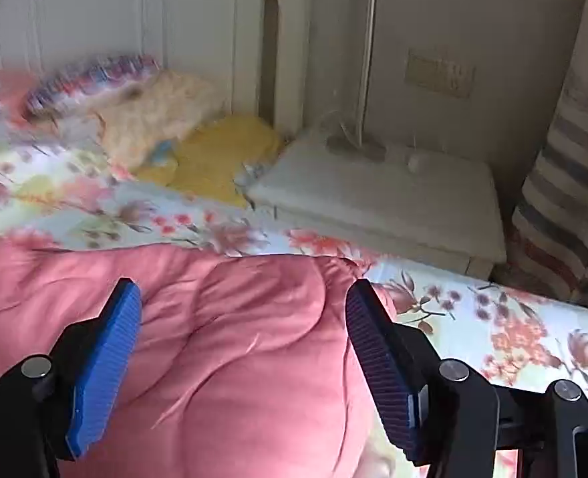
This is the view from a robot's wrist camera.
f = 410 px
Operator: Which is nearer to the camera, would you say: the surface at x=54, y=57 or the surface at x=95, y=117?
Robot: The surface at x=95, y=117
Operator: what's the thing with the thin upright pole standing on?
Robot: the white nightstand
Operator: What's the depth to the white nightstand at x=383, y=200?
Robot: 80.4 cm
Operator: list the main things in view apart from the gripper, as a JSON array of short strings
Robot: ["pink cloth", "floral bed cover", "nightstand", "round base with thin pole", "wall socket plate", "striped fabric", "yellow fabric item", "patterned pillow"]
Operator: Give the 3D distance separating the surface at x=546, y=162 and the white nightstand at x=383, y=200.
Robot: 34.6 cm
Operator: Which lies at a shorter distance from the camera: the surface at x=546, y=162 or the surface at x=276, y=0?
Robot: The surface at x=546, y=162
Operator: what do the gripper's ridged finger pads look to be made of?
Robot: rubber or soft plastic
